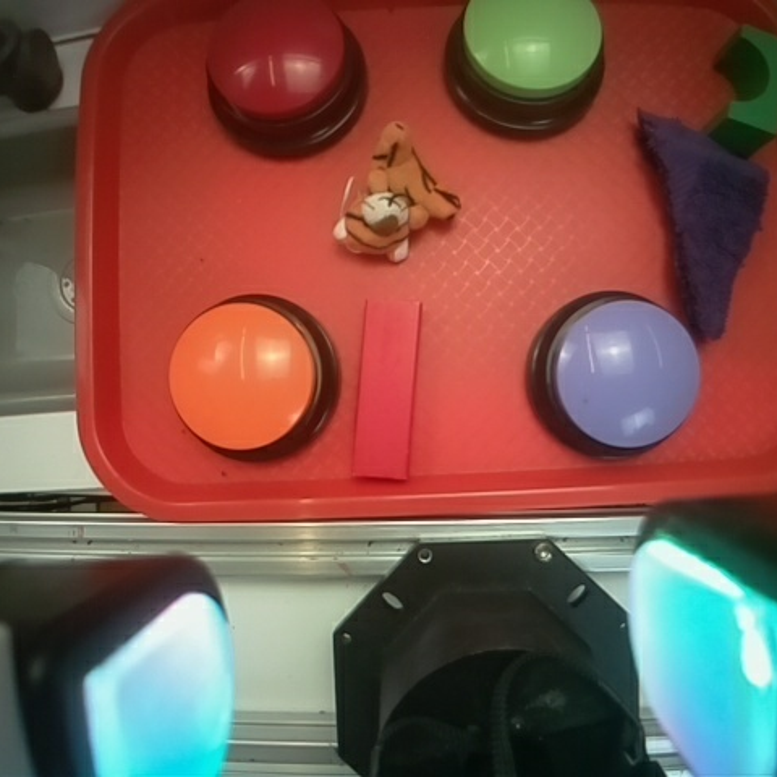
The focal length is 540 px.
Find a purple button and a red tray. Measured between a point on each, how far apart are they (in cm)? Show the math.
Purple button: at (624, 368), depth ≈ 25.7 cm
Red tray: at (123, 468), depth ≈ 28.0 cm
Difference across the image ≈ 26.3 cm
Depth difference = 28.0 − 25.7 = 2.3 cm
Straight-line distance = √(difference across the image² + depth difference²) = √(26.3² + 2.3²) = 26.4 cm
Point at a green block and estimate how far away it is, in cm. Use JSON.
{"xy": [751, 89], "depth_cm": 28.1}
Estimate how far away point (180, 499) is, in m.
0.277
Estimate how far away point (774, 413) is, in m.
0.292
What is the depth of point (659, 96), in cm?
29.5
